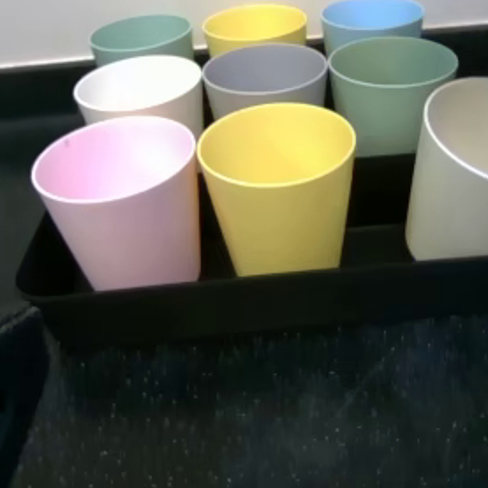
the yellow cup near 277,147, width
a: 14.0 cm
b: 6.7 cm
c: 29.4 cm
d: 61.7 cm
=> b: 6.7 cm
Am I right that the pink cup near 117,170 is wider than 3 cm?
a: Yes
b: No
=> a: Yes
